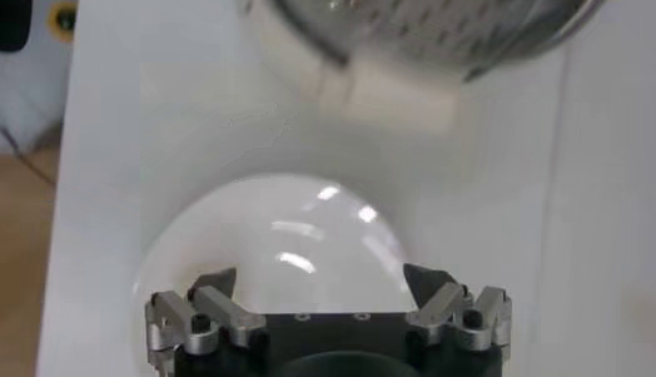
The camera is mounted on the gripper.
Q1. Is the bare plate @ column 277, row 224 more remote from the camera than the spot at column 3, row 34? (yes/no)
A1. no

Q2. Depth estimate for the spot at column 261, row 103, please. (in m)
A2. 0.453 m

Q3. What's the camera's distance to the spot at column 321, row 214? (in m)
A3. 0.464 m

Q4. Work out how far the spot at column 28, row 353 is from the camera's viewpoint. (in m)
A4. 1.068 m

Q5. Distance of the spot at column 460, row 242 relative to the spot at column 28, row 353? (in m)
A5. 1.179 m

